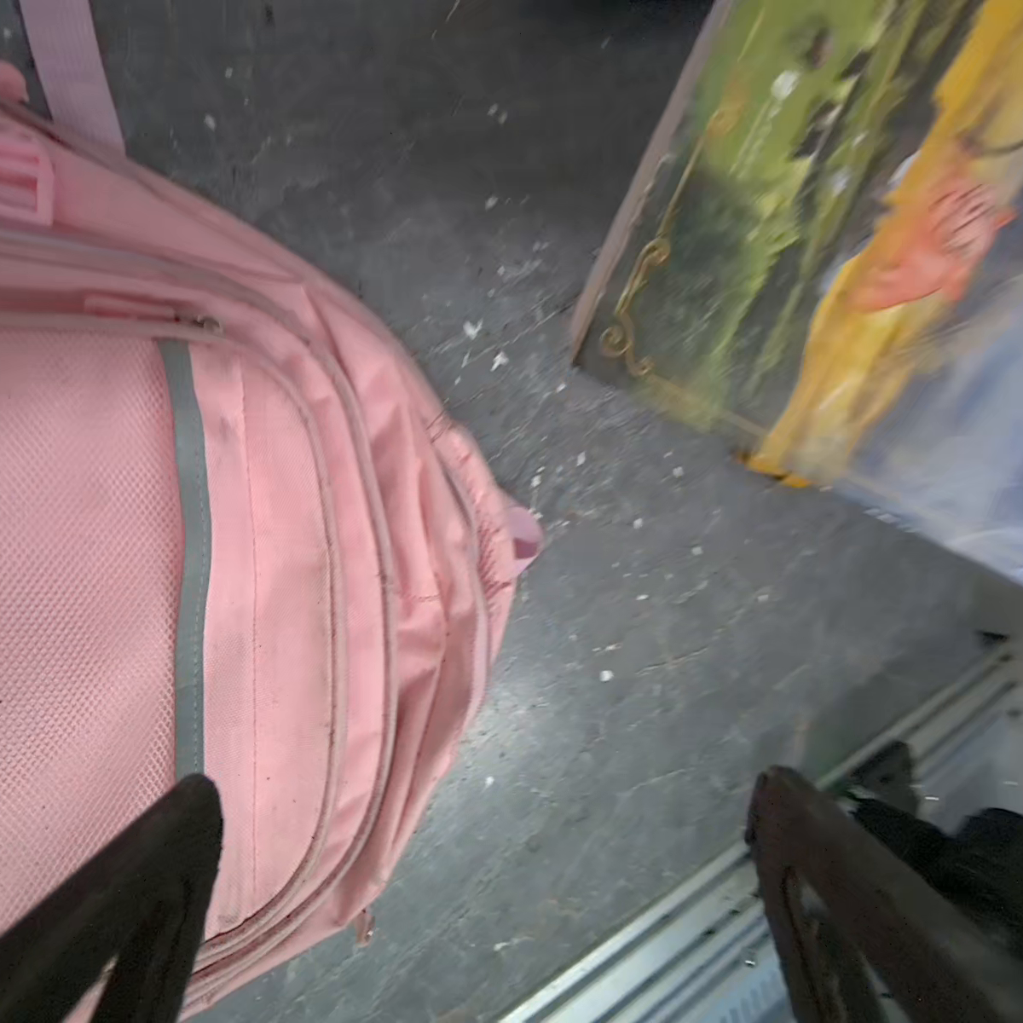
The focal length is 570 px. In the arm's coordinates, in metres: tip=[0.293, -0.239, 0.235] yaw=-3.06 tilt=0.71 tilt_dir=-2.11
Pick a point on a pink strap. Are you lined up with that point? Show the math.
Pink strap: at (62, 40)
Going straight down, the gripper lands at: (310, 656)
Offset right in the image ≈ -0.103 m
Offset up in the image ≈ 0.251 m
Image right, in the arm's axes = (cos(yaw), sin(yaw)) = (cos(-3.06), sin(-3.06)) = (-0.997, -0.082)
Image up, in the arm's axes = (-sin(yaw), cos(yaw)) = (0.082, -0.997)
Move = offset right × image right + offset up × image up = -0.103 × (-0.997, -0.082) + 0.251 × (0.082, -0.997) = (0.123, -0.242) m
New position = tip + move = (0.293, -0.239) + (0.123, -0.242) = (0.416, -0.481) m
Length of the move = √(0.123² + (-0.242)²) = 0.271 m
Lined up (within 0.02 m)? 0.271 ≥ 0.02, so no
